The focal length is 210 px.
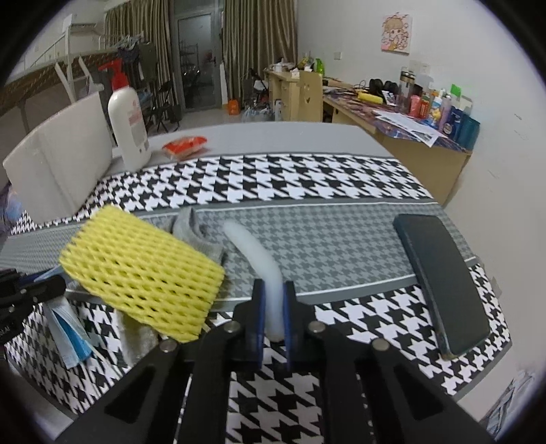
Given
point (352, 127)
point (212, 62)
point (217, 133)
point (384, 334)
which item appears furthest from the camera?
point (212, 62)

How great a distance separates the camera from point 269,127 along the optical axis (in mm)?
397

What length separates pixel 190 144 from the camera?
29.6 centimetres

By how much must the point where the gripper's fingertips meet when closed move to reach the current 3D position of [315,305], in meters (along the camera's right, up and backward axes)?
(0.030, -0.018, -0.020)

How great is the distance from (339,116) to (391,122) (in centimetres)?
24.9

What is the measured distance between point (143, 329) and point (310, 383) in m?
0.119

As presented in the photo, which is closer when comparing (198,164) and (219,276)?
(219,276)

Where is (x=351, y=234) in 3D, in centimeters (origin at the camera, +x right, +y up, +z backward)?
(7.8, -0.1, -20.0)

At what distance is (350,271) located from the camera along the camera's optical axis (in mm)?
170

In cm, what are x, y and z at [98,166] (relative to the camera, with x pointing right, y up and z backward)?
(-32.3, 12.2, -27.2)

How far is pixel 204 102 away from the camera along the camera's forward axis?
10.336 ft

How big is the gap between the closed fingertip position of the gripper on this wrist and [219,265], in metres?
0.059

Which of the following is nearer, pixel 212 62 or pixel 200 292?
pixel 200 292

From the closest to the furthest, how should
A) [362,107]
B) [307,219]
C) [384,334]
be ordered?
[384,334]
[307,219]
[362,107]

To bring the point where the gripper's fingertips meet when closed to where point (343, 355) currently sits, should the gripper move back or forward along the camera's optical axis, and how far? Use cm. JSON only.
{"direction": "back", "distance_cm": 7.2}

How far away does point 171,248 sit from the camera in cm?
13.4

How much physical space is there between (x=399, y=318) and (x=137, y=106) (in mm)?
438

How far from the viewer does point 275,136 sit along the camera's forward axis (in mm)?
365

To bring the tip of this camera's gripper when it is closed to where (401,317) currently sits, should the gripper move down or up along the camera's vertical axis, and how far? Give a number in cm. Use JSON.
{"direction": "down", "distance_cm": 3.3}

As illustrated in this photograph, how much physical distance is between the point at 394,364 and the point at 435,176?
34.98 inches

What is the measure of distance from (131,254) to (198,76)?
4.024 meters

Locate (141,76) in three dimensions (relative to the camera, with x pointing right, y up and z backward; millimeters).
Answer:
(-2027, 2392, -2034)

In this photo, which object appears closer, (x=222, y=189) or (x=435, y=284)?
(x=435, y=284)

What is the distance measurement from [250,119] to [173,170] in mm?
2307

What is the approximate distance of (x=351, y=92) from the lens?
892 mm

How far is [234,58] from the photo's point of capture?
8.070 ft

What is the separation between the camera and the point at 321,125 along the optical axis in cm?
42.4
